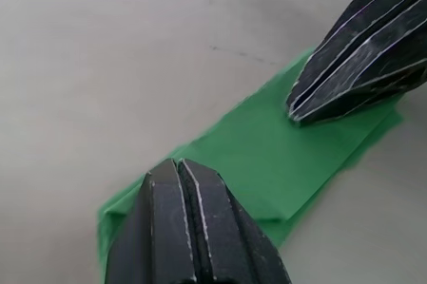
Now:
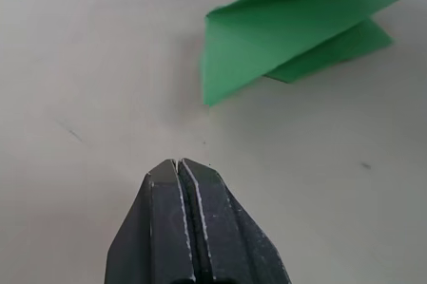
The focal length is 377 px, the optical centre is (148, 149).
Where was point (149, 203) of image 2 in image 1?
on the gripper
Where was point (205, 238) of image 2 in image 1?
on the gripper
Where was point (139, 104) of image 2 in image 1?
[36, 238]
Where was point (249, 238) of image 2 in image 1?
on the gripper
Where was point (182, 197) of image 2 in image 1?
on the gripper
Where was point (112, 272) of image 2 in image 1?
on the gripper
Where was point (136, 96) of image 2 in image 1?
[31, 221]
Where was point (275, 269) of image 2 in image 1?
on the gripper
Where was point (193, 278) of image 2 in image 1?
on the gripper
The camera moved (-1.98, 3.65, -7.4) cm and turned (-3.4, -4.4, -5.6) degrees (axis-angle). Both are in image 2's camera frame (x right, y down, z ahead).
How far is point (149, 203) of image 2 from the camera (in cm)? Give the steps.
Same point in image 1: it moves with the camera, so can't triangulate
Depth by eye ≈ 7.2 cm
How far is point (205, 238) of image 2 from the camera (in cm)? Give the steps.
Same point in image 1: it moves with the camera, so can't triangulate
Depth by eye ≈ 6.4 cm
